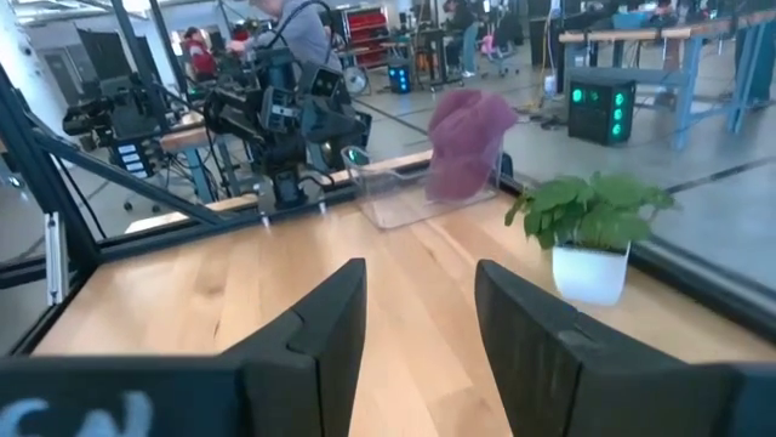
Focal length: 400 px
Q: If you want to line up with the potted plant, is it a left or a right move? Answer in a sentence.
A: Horizontally, the potted plant is offset from the gripper to the right.
Q: How much further along its pointing direction must the tool tip go to reach the level of the potted plant (metres)? Answer in a sentence.
A: Looking down the gripper's axis, the fingertips are behind the potted plant by 0.239 m.
